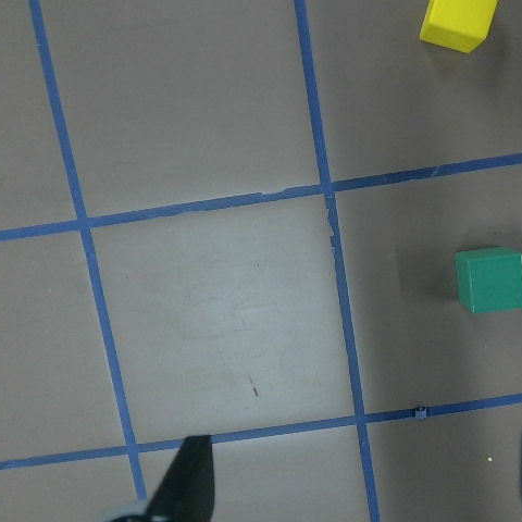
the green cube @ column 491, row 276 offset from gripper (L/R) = Right by 13.1 centimetres
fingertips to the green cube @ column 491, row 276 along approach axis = 28.5 centimetres
